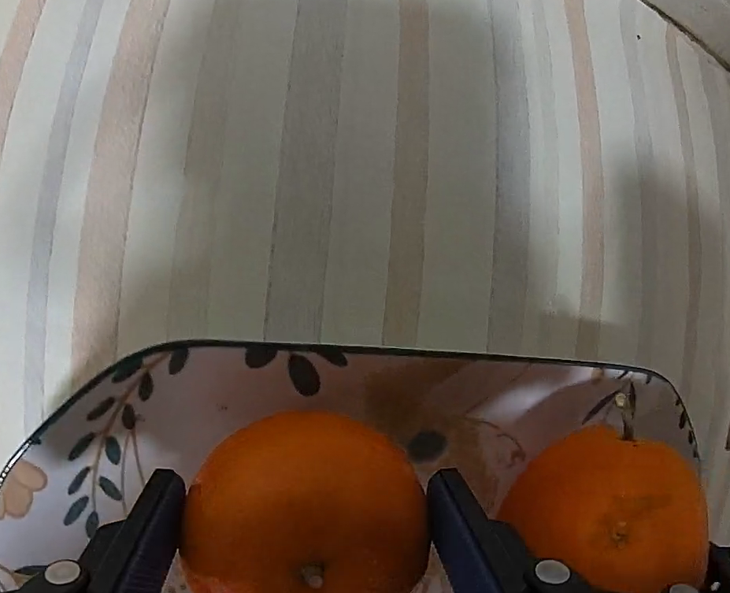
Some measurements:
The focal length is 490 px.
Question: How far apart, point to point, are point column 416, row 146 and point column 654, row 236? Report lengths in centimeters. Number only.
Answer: 13.3

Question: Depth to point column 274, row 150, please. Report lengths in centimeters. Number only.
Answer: 15.0

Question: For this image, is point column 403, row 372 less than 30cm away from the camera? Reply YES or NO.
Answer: YES

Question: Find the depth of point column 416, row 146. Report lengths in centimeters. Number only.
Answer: 16.6

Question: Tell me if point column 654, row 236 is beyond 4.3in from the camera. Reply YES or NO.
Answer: YES

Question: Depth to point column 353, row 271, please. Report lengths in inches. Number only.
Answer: 6.2

